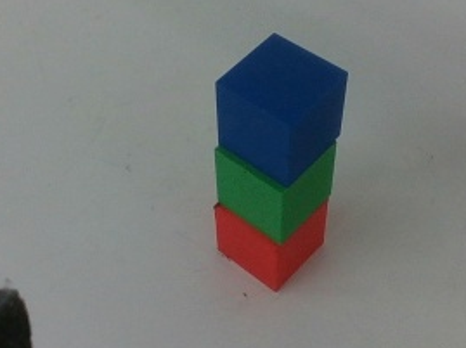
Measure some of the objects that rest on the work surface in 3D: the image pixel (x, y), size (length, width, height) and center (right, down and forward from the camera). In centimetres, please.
1. red cube: [272, 264], [6.7, 3.6, 4.6], [2.4, 4.7, 48.9] cm

